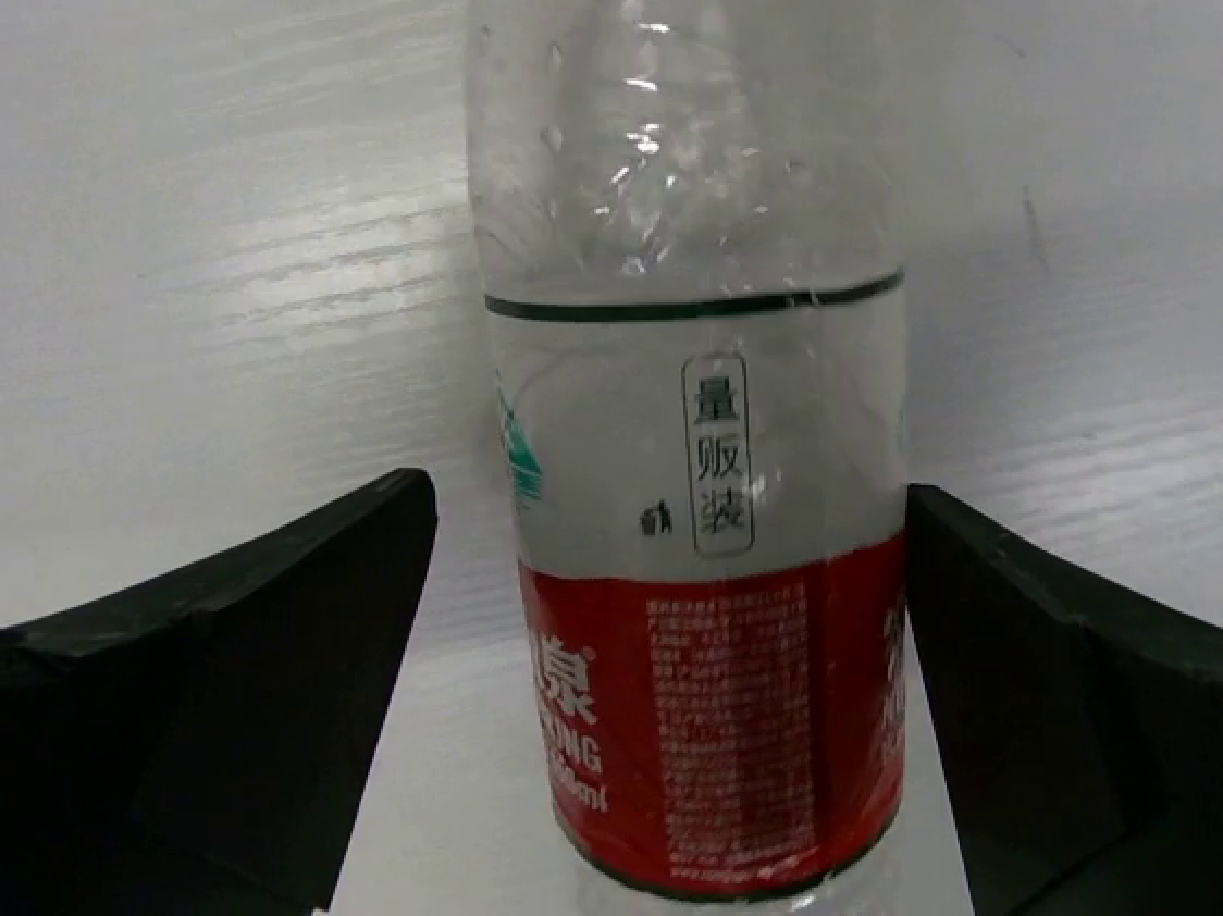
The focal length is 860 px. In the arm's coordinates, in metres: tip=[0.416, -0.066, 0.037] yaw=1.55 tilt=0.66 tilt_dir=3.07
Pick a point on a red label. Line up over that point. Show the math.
Red label: at (736, 721)
Going straight down, the gripper lands at: (661, 497)
Gap right in the picture: about 0.010 m
Gap up in the picture: about -0.019 m
Picture right, in the arm's axes = (cos(yaw), sin(yaw)) = (cos(1.55), sin(1.55)) = (0.021, 1.000)
Picture up, in the arm's axes = (-sin(yaw), cos(yaw)) = (-1.000, 0.021)
Move = gap right * picture right + gap up * picture up = 0.010 * (0.021, 1.000) + (-0.019) * (-1.000, 0.021) = (0.019, 0.010) m
Goal = tip + move = (0.416, -0.066) + (0.019, 0.010) = (0.435, -0.056) m
Distance to move = sqrt(0.019^2 + 0.010^2) = 0.021 m
Lined up already (within 0.02 m)? 0.021 >= 0.02, so no
